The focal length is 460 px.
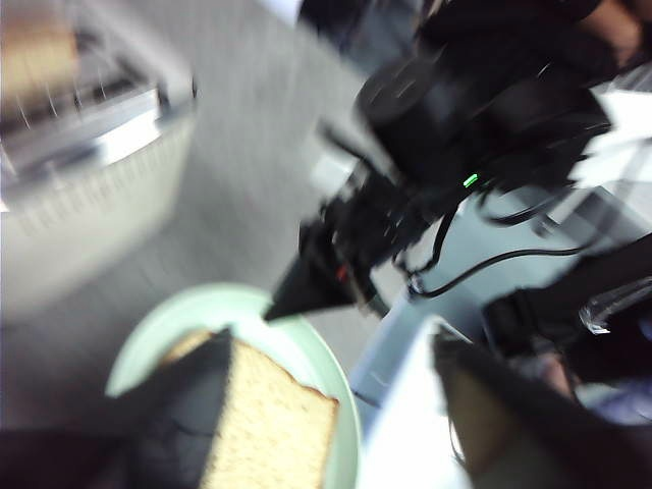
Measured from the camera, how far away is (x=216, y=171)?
2.101ft

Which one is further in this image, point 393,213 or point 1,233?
point 1,233

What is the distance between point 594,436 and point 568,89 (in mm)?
236

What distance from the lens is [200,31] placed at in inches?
31.69

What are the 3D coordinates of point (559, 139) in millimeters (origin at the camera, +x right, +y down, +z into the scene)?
(125, -59, 257)

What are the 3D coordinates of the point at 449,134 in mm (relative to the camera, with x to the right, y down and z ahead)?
(65, -61, 258)

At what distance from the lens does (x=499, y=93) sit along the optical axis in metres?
0.260

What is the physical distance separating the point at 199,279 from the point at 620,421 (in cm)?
47.1

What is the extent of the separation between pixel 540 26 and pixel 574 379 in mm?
397

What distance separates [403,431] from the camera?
522 millimetres

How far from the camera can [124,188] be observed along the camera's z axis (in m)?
0.417

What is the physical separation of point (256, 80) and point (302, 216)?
290 millimetres

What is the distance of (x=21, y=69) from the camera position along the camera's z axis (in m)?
0.326

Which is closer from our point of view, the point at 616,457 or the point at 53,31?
the point at 616,457

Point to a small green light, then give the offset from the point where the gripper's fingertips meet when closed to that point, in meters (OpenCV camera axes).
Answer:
[470,180], offset (0.084, -0.066, 0.152)

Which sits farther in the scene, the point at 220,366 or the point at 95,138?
the point at 95,138

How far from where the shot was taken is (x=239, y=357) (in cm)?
42.6

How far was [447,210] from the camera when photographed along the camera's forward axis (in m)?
0.300
